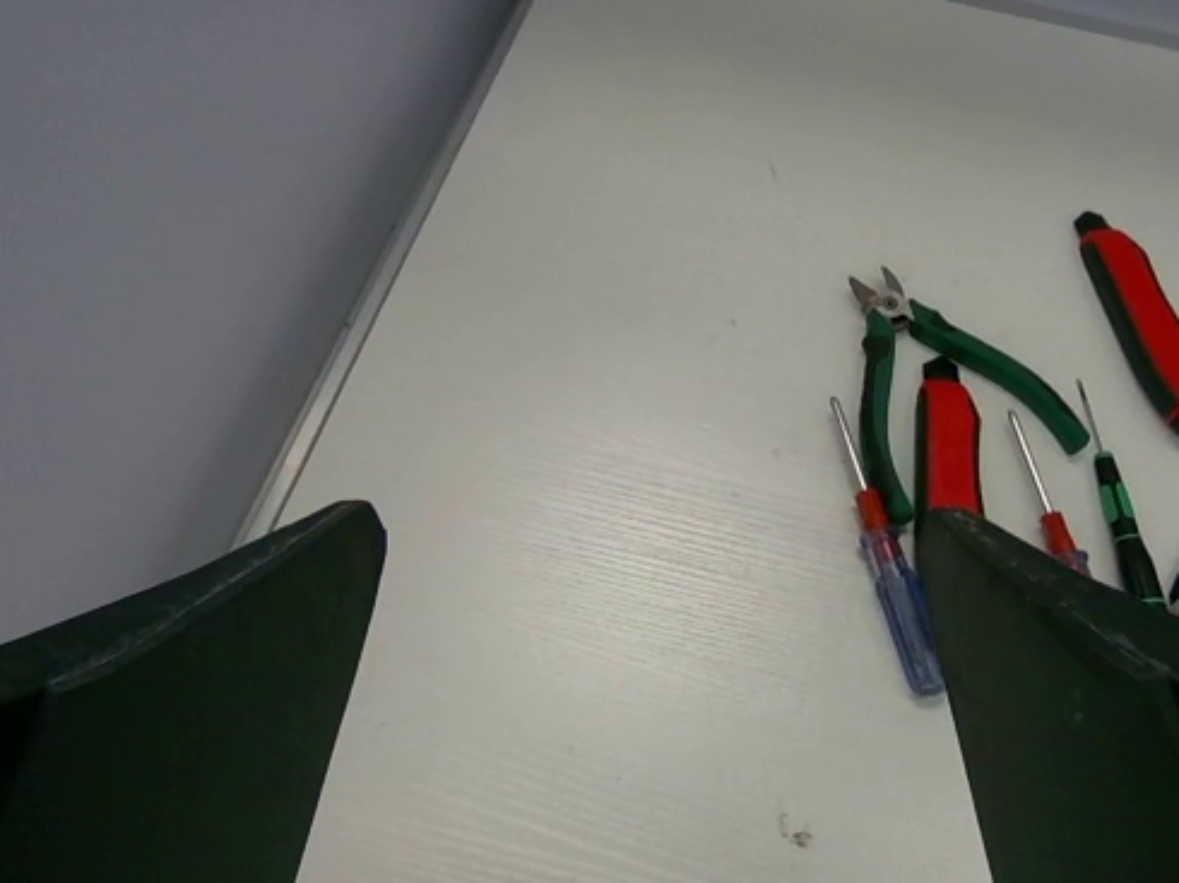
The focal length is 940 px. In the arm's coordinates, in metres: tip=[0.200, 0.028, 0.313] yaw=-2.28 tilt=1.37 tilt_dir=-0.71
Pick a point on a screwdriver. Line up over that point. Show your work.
Screwdriver: at (896, 581)
Where the gripper would land: (651, 774)
Gap right in the image ≈ 0.114 m
Gap up in the image ≈ 0.087 m
Image right, in the arm's axes = (cos(yaw), sin(yaw)) = (cos(-2.28), sin(-2.28)) = (-0.651, -0.759)
Image up, in the arm's axes = (-sin(yaw), cos(yaw)) = (0.759, -0.651)
Move = gap right × image right + gap up × image up = 0.114 × (-0.651, -0.759) + 0.087 × (0.759, -0.651) = (-0.008, -0.143) m
Goal = tip + move = (0.200, 0.028) + (-0.008, -0.143) = (0.192, -0.115) m
Distance to move = √((-0.008)² + (-0.143)²) = 0.143 m
Already lined up (within 0.02 m)? 0.143 ≥ 0.02, so no
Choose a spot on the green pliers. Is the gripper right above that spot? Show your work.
Green pliers: at (891, 311)
Where the gripper would land: (651, 774)
Gap right in the image ≈ 0.126 m
Gap up in the image ≈ 0.241 m
Image right, in the arm's axes = (cos(yaw), sin(yaw)) = (cos(-2.28), sin(-2.28)) = (-0.651, -0.759)
Image up, in the arm's axes = (-sin(yaw), cos(yaw)) = (0.759, -0.651)
Move = gap right × image right + gap up × image up = 0.126 × (-0.651, -0.759) + 0.241 × (0.759, -0.651) = (0.101, -0.253) m
Goal = tip + move = (0.200, 0.028) + (0.101, -0.253) = (0.301, -0.225) m
Distance to move = √(0.101² + (-0.253)²) = 0.272 m
Lined up (within 0.02 m)? 0.272 ≥ 0.02, so no
